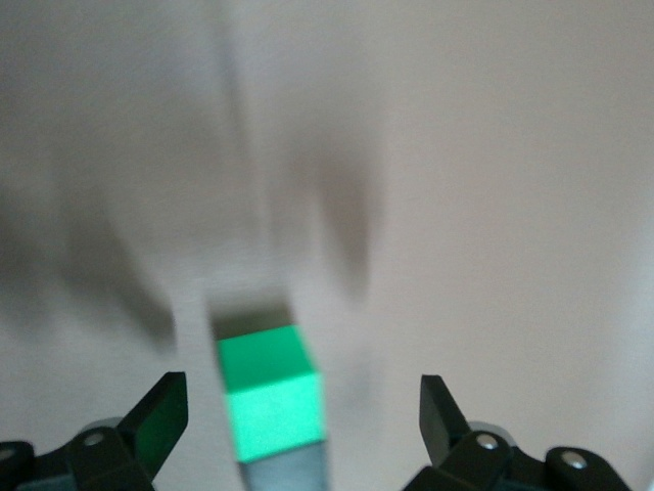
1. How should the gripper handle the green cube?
Align the fingers with two opposite sides and close them gently.
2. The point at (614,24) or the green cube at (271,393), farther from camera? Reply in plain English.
Comparing the green cube at (271,393) and the point at (614,24), the more distant object is the point at (614,24).
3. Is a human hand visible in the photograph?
No, none is visible.
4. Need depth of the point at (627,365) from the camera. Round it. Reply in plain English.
From the lens, the point at (627,365) is about 0.27 metres away.
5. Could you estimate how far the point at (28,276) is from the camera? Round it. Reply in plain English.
Seen from the camera, the point at (28,276) lies at a depth of 0.14 metres.
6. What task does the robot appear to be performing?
Picking up or stacking blocks.
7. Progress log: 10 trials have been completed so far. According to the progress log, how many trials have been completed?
10 trials.
